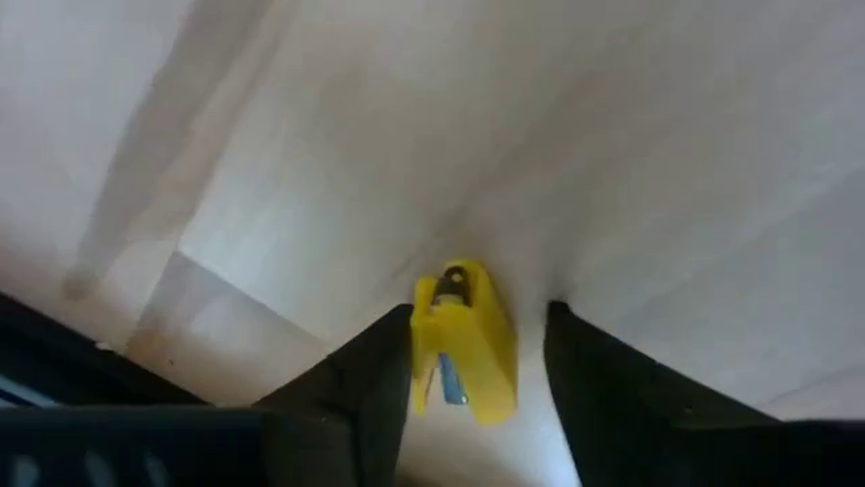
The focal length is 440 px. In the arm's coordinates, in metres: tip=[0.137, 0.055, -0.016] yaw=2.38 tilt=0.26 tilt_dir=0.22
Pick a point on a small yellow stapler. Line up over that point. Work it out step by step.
Small yellow stapler: at (462, 340)
Where the gripper would land: (477, 324)
Offset right in the image ≈ -0.003 m
Offset up in the image ≈ 0.010 m, ignoring height (the point only appears below the landing spot because of the viewpoint)
Image right, in the arm's axes = (cos(yaw), sin(yaw)) = (cos(2.38), sin(2.38)) = (-0.724, 0.690)
Image up, in the arm's axes = (-sin(yaw), cos(yaw)) = (-0.690, -0.724)
Move = offset right × image right + offset up × image up = -0.003 × (-0.724, 0.690) + 0.010 × (-0.690, -0.724) = (-0.005, -0.009) m
New position = tip + move = (0.137, 0.055) + (-0.005, -0.009) = (0.132, 0.046) m
Length of the move = √((-0.005)² + (-0.009)²) = 0.010 m
Lined up before the move (within 0.02 m)? 0.010 < 0.02, so yes
